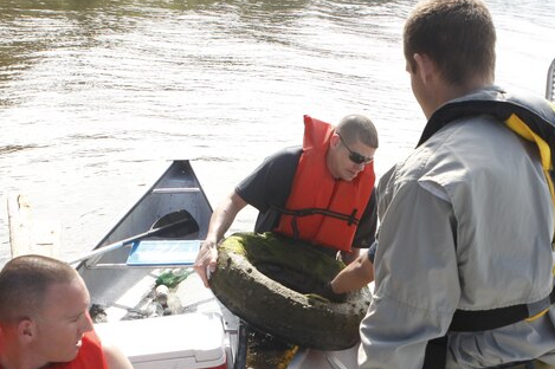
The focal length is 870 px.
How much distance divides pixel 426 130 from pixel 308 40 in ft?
75.6

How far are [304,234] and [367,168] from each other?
1.60 feet

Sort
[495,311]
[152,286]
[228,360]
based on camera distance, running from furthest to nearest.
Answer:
[152,286] → [228,360] → [495,311]

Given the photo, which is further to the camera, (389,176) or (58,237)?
(58,237)

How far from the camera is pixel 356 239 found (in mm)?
4496

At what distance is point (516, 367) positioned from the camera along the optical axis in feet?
6.29

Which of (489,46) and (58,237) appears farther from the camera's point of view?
(58,237)

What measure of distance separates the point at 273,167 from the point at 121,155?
813cm

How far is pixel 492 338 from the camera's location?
6.20ft

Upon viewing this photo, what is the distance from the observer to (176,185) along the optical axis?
7195 mm

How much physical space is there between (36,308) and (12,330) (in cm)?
10

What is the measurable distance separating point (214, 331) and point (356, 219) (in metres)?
1.09

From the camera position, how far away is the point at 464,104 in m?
1.92

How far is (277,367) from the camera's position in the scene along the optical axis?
4.14m

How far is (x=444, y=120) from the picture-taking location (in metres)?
1.96

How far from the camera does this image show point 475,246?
180 centimetres

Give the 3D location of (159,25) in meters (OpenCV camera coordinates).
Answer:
(-3.30, -4.47, 25.50)

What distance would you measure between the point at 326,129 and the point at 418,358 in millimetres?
2720

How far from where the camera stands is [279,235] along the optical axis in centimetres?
444

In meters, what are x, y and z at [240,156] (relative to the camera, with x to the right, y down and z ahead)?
(-0.52, -0.40, 13.03)

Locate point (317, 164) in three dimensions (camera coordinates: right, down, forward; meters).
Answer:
(0.20, -0.09, 4.33)

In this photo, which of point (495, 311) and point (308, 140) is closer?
point (495, 311)

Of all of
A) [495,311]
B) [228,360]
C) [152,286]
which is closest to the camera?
[495,311]
